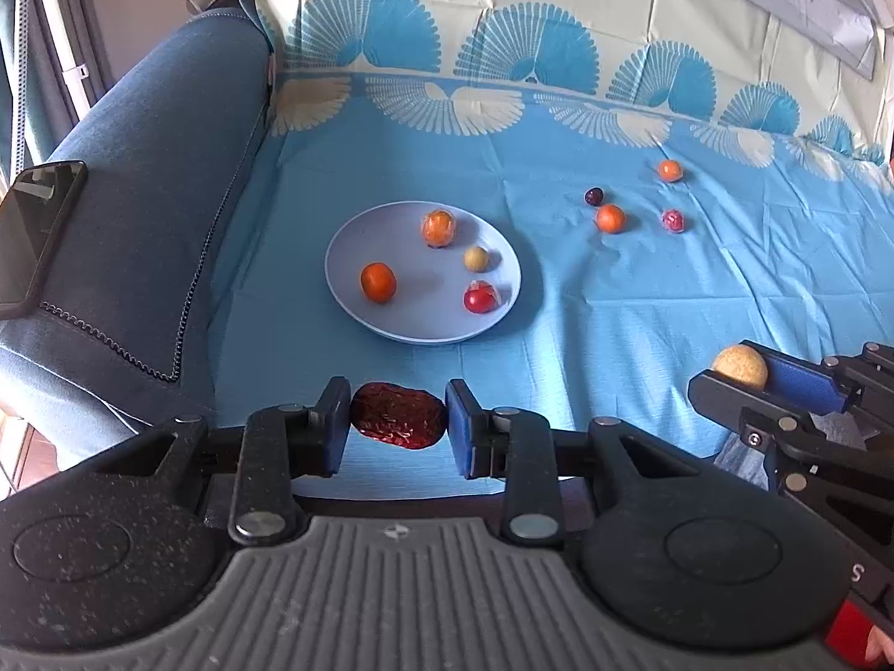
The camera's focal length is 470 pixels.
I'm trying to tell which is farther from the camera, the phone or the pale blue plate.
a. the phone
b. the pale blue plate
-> b.
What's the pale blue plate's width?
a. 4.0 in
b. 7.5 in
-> b.
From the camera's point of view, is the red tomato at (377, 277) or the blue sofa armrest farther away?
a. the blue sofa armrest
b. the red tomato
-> b.
